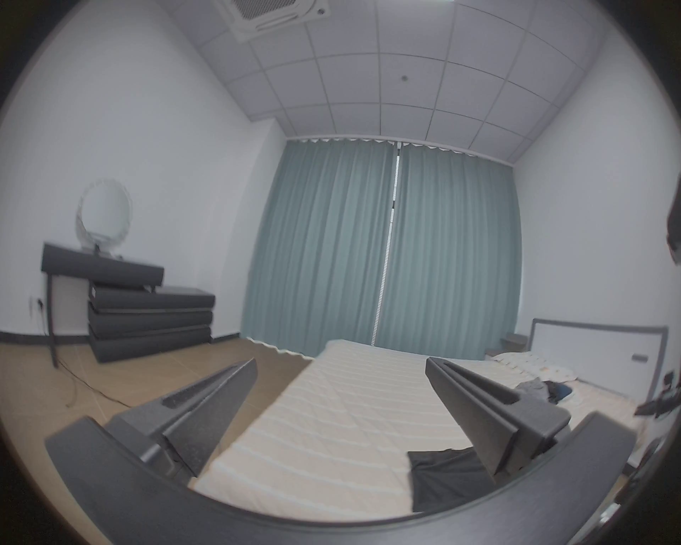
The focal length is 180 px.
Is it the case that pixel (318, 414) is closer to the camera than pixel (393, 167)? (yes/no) yes
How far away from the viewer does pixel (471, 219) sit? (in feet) 5.9
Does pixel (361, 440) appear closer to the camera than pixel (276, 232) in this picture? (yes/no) yes
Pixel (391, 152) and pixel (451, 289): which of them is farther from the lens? pixel (391, 152)
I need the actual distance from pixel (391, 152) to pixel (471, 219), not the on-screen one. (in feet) 4.3
